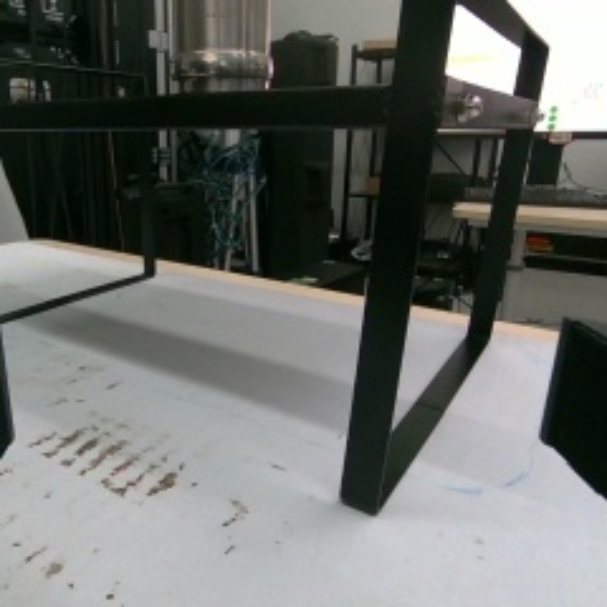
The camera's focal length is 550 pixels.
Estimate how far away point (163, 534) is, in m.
0.191
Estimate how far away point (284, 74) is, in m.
2.367
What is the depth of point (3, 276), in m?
0.530
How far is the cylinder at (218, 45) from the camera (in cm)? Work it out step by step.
Real size ≈ 3.6 cm
Opposite edges: (175, 45), (266, 45)
Size in the image = 266 - 175 = 91 px
Distance from the camera = focal length · real size / size in the image = 550 · 3.6 / 91 = 21.8 cm
